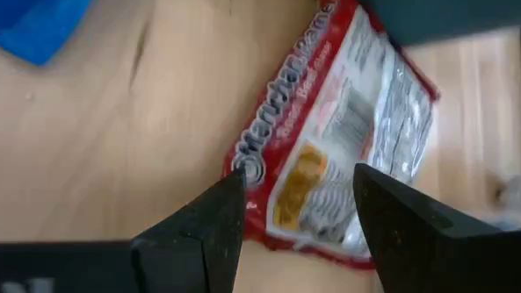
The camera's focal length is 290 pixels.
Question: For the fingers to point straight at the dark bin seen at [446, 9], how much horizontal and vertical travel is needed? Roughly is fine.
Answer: right by 8 centimeters; up by 7 centimeters

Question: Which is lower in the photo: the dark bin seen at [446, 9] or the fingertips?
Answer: the fingertips

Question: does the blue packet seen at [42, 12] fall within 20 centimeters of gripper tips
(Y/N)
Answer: Y

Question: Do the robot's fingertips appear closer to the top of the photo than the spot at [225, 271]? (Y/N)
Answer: Y

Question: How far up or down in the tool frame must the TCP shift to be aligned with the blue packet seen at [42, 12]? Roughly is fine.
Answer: up by 6 centimeters

